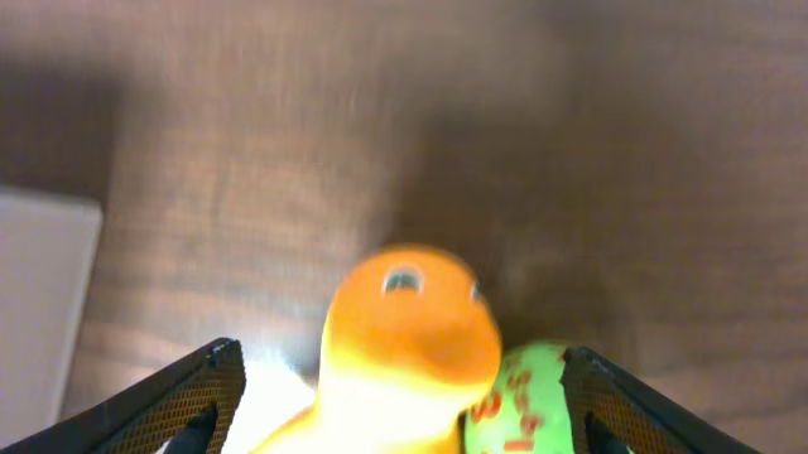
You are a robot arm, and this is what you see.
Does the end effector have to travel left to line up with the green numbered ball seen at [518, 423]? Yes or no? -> No
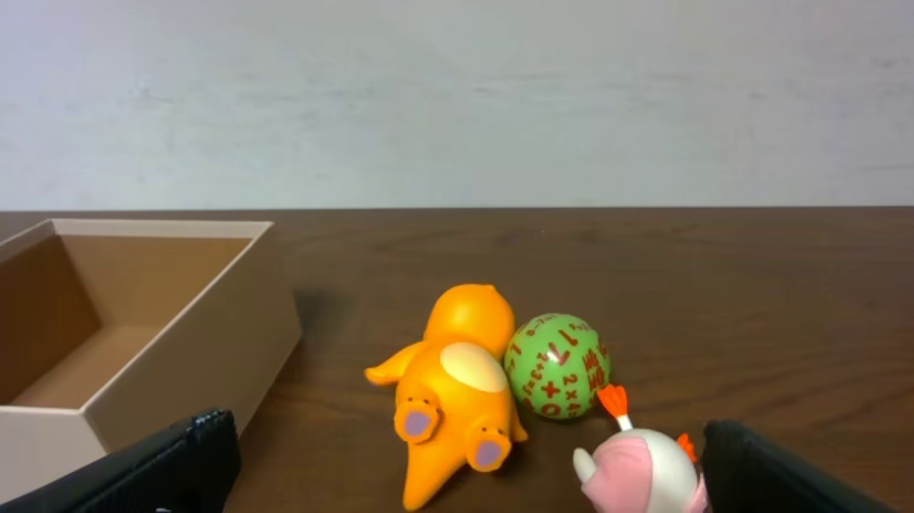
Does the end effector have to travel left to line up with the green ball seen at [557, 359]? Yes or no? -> No
